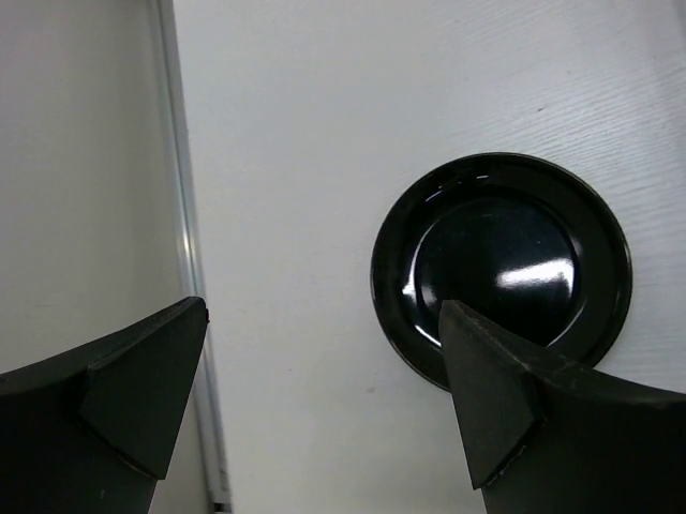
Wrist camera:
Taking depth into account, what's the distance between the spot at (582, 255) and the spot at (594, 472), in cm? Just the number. 20
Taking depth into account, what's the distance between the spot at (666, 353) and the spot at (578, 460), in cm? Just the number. 21
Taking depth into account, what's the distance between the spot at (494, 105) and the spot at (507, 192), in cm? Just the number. 6
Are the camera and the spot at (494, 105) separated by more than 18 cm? yes
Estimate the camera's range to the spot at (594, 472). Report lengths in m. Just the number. 0.06
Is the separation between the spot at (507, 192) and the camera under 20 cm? no
